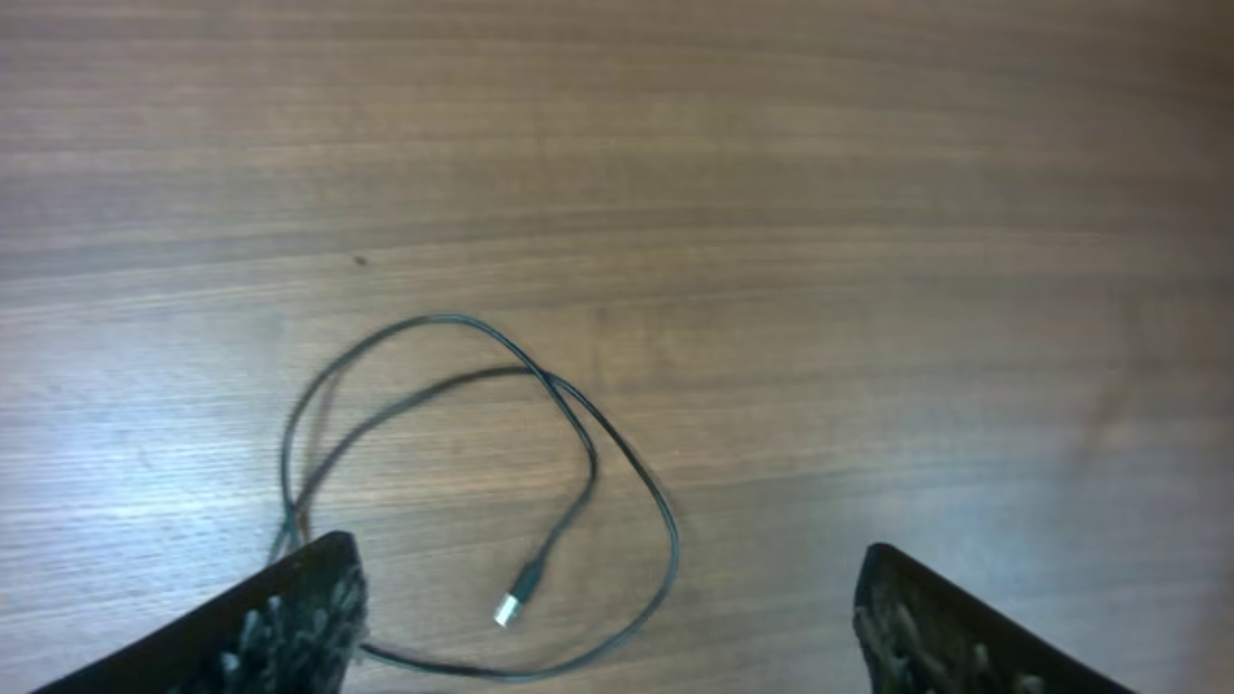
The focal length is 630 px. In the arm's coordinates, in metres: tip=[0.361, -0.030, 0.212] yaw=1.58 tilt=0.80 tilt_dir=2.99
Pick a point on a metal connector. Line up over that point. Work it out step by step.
Metal connector: pixel (508, 610)
Going straight down, the gripper lands at: (539, 565)
Gap right in the image ≈ -0.014 m
Gap up in the image ≈ -0.020 m
Image right, in the arm's axes = (cos(yaw), sin(yaw)) = (cos(1.58), sin(1.58)) = (-0.009, 1.000)
Image up, in the arm's axes = (-sin(yaw), cos(yaw)) = (-1.000, -0.009)
Move = gap right · image right + gap up · image up = -0.014 · (-0.009, 1.000) + (-0.020) · (-1.000, -0.009) = (0.020, -0.014) m
Goal = tip + move = (0.361, -0.030) + (0.020, -0.014) = (0.381, -0.044) m
Distance to move = √(0.020² + (-0.014)²) = 0.024 m
Already lined up (within 0.02 m)? 0.024 ≥ 0.02, so no
